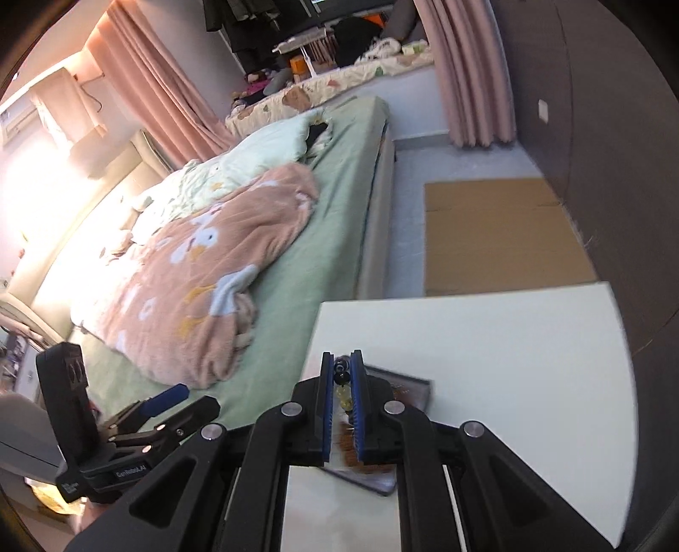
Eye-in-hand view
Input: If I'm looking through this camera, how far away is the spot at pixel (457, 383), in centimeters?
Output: 26.1 cm
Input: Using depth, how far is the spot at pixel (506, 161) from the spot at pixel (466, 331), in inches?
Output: 55.1 in
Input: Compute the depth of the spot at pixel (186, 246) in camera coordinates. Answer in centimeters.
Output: 54.9 cm
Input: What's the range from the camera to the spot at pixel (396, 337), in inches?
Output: 12.8 in
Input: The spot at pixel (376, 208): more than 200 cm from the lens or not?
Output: no
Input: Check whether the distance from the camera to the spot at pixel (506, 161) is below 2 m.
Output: yes
